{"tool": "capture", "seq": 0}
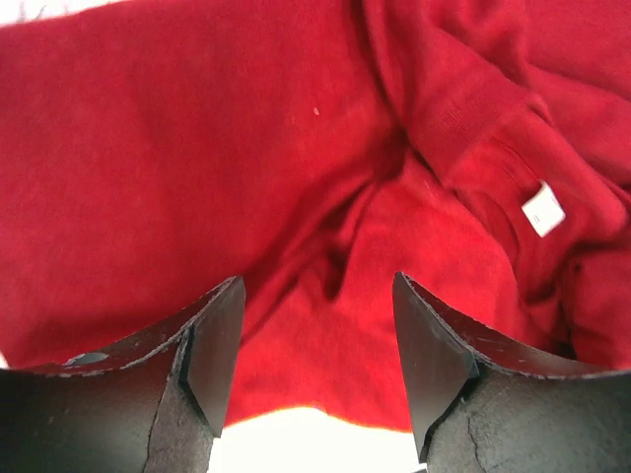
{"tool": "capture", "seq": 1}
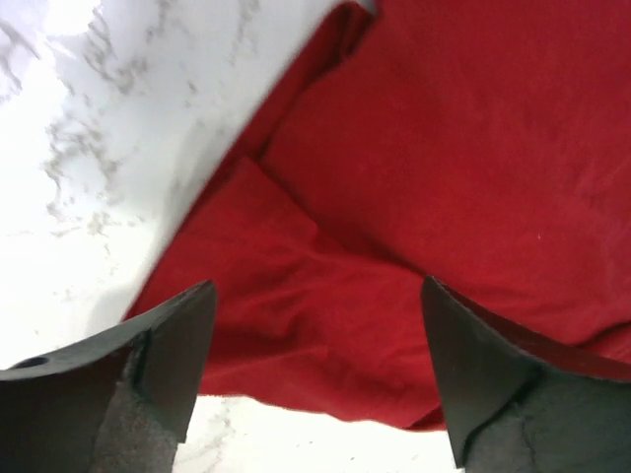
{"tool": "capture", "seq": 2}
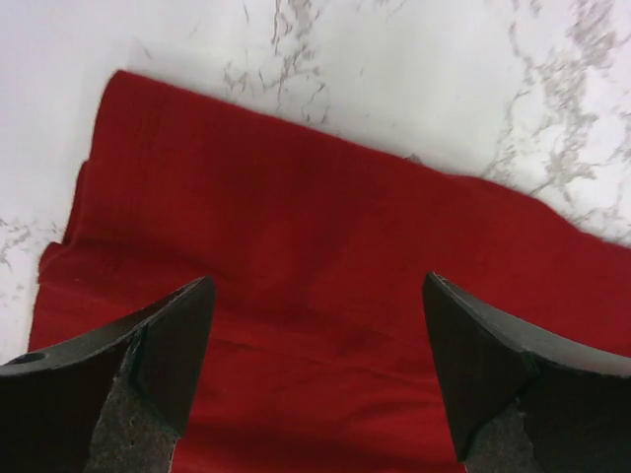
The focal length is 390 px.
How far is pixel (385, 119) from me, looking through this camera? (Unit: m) 0.202
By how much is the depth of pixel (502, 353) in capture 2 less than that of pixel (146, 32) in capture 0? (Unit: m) 0.055
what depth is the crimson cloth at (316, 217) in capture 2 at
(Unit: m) 0.205
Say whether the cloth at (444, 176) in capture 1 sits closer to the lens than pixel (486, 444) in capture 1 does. No
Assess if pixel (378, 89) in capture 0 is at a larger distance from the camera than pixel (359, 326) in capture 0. No
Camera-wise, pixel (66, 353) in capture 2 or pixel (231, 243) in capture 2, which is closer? pixel (66, 353) in capture 2
